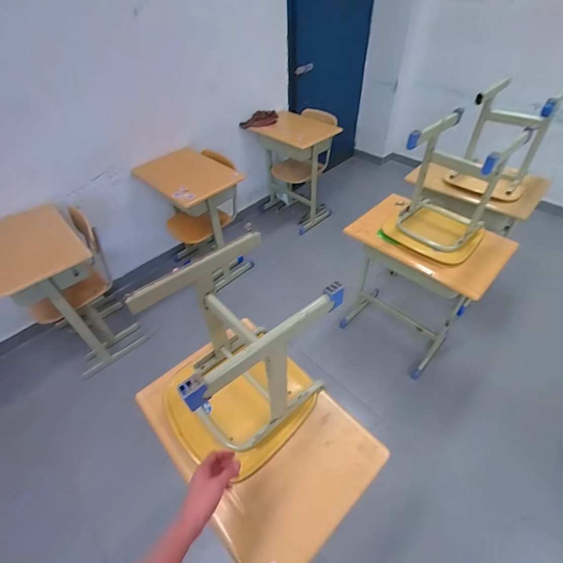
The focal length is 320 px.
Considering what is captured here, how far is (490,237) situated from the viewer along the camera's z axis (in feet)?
4.600

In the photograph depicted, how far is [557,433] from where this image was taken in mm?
1583

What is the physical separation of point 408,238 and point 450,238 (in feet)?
0.582

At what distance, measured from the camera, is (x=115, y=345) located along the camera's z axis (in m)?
2.047

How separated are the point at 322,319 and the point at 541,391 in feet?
3.993

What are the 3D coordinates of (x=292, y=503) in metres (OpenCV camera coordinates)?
(0.025, 0.512, 0.735)

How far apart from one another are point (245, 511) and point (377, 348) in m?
1.450

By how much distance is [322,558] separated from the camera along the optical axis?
1.291m

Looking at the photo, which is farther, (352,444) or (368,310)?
(368,310)

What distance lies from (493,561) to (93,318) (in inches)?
98.32

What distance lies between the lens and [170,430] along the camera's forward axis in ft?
2.805

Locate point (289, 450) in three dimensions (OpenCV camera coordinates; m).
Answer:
(0.020, 0.430, 0.811)

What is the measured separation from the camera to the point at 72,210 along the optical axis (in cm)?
164.7

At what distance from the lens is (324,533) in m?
0.708

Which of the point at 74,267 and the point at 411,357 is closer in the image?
the point at 74,267

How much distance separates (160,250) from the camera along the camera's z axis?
2.541m

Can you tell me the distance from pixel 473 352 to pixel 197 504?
6.003 feet

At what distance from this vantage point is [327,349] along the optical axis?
1.963 m

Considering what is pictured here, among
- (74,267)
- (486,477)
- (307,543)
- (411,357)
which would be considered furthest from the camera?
(411,357)

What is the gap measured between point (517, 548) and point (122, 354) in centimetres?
223.6

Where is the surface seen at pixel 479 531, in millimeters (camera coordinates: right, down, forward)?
(910, 1150, 1463)

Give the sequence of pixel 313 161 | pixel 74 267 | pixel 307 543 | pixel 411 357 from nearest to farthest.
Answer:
1. pixel 307 543
2. pixel 74 267
3. pixel 411 357
4. pixel 313 161

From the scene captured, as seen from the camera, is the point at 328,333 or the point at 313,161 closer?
the point at 328,333
